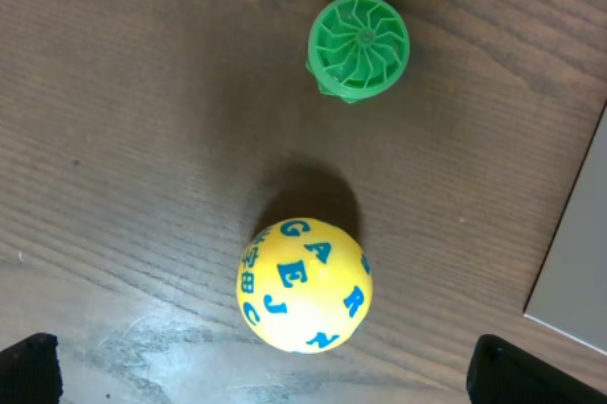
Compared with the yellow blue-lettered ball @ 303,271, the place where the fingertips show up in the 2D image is lower.
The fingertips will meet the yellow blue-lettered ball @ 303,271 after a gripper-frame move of 0.020 m to the right, 0.034 m down and 0.083 m forward.
